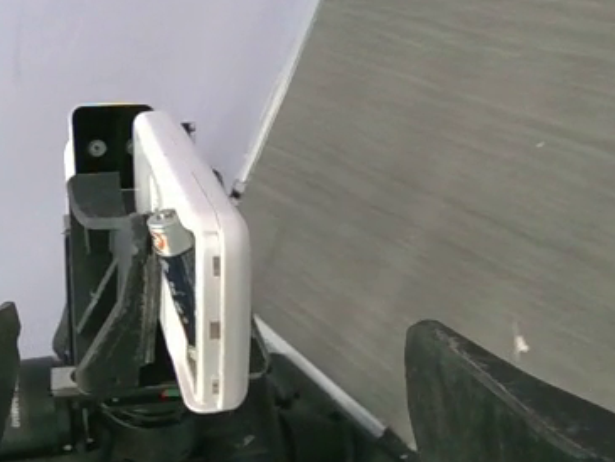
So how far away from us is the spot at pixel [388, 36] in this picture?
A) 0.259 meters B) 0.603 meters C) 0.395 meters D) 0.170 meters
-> B
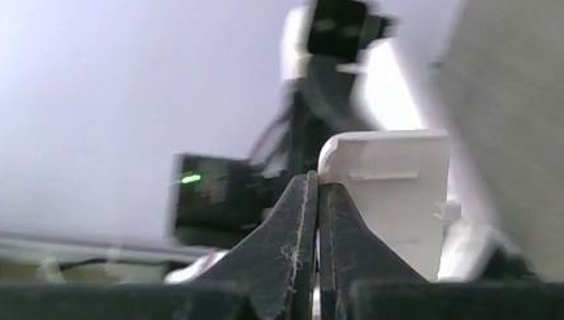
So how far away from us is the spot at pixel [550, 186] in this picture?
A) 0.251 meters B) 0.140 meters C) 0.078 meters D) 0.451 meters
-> D
